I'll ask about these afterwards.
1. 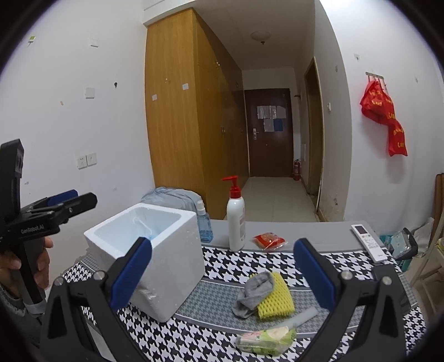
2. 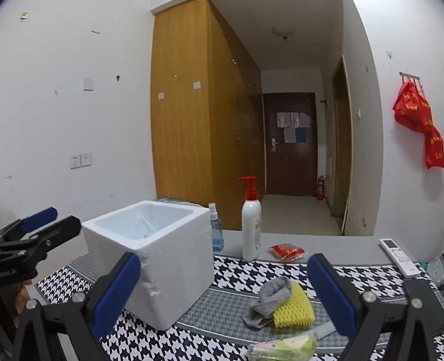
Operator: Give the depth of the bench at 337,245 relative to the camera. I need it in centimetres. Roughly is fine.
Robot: around 47 centimetres
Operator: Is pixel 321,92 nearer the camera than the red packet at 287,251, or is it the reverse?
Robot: the red packet at 287,251
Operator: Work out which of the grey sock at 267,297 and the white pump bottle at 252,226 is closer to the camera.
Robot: the grey sock
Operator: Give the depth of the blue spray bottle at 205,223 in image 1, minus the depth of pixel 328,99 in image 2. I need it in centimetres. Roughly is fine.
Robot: -232 centimetres
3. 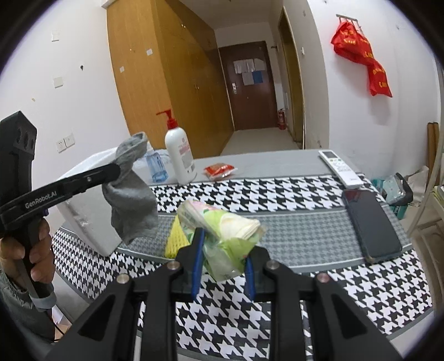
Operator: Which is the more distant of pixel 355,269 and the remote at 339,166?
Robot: the remote at 339,166
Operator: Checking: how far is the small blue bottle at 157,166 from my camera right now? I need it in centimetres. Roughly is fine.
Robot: around 48 centimetres
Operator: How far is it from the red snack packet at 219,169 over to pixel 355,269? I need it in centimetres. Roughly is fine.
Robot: around 36 centimetres
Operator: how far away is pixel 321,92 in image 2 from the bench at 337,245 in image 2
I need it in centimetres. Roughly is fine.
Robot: around 376 centimetres
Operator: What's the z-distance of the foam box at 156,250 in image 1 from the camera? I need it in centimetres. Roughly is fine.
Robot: around 22 centimetres
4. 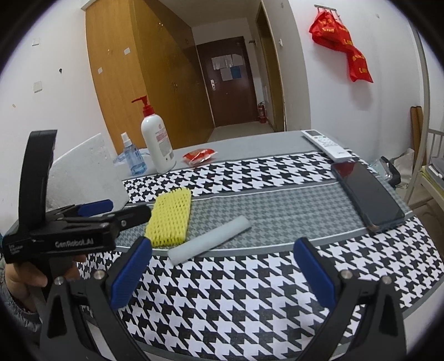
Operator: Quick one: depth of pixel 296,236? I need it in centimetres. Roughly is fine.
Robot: around 18 centimetres
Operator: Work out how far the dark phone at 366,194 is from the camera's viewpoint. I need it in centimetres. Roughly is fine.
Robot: around 19 centimetres
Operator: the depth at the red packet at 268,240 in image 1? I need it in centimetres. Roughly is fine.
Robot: around 44 centimetres
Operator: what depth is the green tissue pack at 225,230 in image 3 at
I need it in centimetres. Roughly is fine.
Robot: around 11 centimetres
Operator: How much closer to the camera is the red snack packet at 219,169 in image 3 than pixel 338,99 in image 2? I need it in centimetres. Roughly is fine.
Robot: 184 centimetres
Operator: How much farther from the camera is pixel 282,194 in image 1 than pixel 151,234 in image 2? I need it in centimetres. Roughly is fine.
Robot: 241 centimetres
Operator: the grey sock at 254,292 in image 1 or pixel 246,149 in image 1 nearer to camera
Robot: the grey sock at 254,292 in image 1
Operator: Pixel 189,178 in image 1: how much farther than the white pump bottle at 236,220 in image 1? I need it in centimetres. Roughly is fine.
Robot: around 119 centimetres
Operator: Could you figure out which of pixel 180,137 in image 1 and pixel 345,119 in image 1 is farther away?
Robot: pixel 180,137 in image 1
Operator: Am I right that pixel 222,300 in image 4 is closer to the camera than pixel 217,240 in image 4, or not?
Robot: yes
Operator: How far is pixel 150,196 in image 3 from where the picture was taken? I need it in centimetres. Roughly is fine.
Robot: around 20 centimetres
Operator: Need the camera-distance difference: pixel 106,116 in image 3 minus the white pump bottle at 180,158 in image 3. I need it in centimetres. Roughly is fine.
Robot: around 81 centimetres
